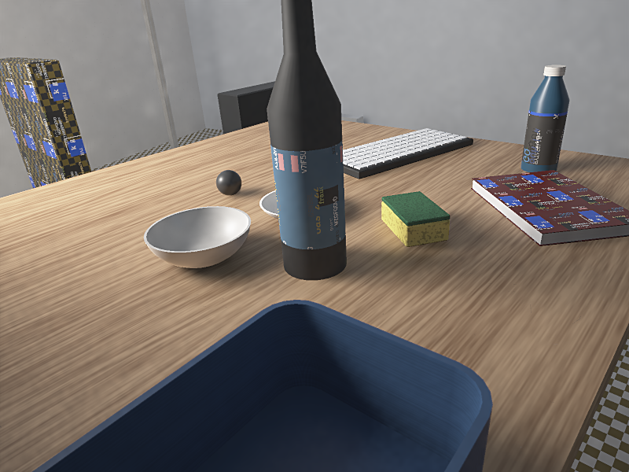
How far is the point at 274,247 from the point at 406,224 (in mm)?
171

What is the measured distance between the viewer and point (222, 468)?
306 mm

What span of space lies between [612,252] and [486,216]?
0.16m

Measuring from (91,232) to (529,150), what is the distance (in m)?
0.71

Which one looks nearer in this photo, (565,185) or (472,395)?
(472,395)

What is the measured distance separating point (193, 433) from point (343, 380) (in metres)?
0.11

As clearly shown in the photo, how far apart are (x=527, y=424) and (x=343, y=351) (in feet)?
0.47

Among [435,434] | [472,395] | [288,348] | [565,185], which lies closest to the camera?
[472,395]

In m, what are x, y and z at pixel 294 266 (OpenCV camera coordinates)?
(-0.023, 0.034, 0.514)

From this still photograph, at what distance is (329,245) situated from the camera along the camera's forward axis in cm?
49.9

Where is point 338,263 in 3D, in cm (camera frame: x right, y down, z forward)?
(2.7, 3.2, 51.8)

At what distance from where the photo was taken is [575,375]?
0.36m

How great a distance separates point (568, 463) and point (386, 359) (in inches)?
5.42

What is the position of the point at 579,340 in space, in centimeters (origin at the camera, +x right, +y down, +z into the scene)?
(23.3, 9.2, 40.0)

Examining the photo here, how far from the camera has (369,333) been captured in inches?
11.86

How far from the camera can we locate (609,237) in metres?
0.56

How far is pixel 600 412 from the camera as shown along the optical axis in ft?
4.16

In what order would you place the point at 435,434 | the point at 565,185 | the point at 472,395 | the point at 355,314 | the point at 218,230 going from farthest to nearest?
1. the point at 565,185
2. the point at 218,230
3. the point at 355,314
4. the point at 435,434
5. the point at 472,395

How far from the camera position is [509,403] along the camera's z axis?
13.53 inches

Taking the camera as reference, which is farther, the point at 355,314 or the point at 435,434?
the point at 355,314

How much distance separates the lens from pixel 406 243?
56.7 cm

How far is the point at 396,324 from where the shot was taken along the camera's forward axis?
43.5 centimetres

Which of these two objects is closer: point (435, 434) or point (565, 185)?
point (435, 434)
